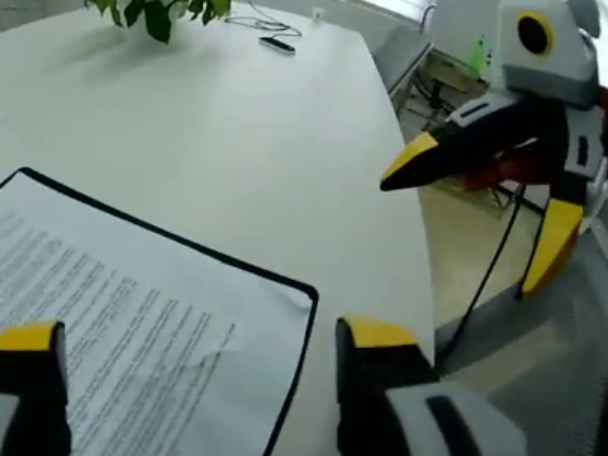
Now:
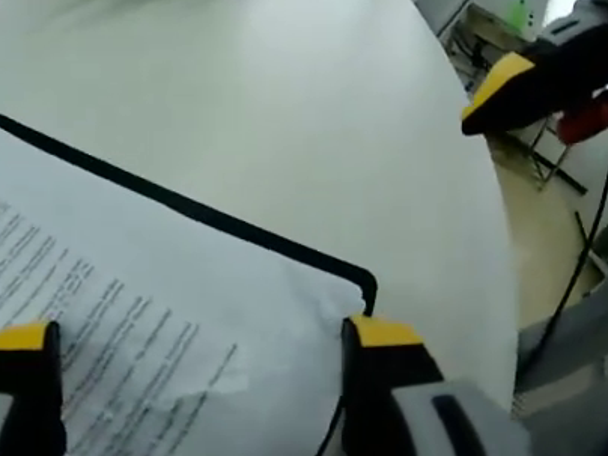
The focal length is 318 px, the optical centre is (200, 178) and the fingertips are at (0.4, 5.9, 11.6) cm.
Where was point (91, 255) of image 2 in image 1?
[131, 273]
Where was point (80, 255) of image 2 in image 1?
[125, 274]
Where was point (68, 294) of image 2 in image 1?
[120, 299]
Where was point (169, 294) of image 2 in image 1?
[185, 296]
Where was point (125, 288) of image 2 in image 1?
[160, 294]
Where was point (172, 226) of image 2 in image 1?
[177, 256]
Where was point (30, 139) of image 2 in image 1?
[59, 189]
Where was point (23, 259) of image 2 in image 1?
[81, 277]
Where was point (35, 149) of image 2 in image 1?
[65, 197]
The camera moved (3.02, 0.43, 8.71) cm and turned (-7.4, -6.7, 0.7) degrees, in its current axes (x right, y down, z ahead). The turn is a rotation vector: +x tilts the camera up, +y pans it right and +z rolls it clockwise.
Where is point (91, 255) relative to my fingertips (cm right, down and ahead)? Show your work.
Match in image 1: (131, 273)
Lens distortion: small
With the camera's turn undone = (131, 273) rotated by (7.4, 6.7, -0.7) degrees = (171, 229)
Shift in x = 171 - 91 = 80 px
Pixels from centre = 171 - 200 = -29 px
Depth = (focal length * move right - pixels from centre * move ahead) / shift = (318 * 3.02 - (-29) * 8.71) / 80 = (960.36 - (-252.59)) / 80 = 1212.95 / 80 = 15.2 cm
Right of the camera ≈ -5.6 cm
Down from the camera ≈ 3.9 cm
From the fingertips = (right, down, depth) - fingertips = (-5.6, 3.9, 15.2) - (0.4, 5.9, 11.6) = (-6.0, -2.0, 3.6) cm
Between the fingers? no
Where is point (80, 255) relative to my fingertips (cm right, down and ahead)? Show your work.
Match in image 1: (125, 274)
Lens distortion: small
With the camera's turn undone = (125, 274) rotated by (7.4, 6.7, -0.7) degrees = (166, 230)
Shift in x = 166 - 80 = 86 px
Pixels from centre = 166 - 200 = -34 px
Depth = (focal length * move right - pixels from centre * move ahead) / shift = (318 * 3.02 - (-34) * 8.71) / 86 = (960.36 - (-296.14)) / 86 = 1256.5 / 86 = 14.6 cm
Right of the camera ≈ -6.0 cm
Down from the camera ≈ 3.8 cm
From the fingertips = (right, down, depth) - fingertips = (-6.0, 3.8, 14.6) - (0.4, 5.9, 11.6) = (-6.4, -2.1, 3.0) cm
Between the fingers? no
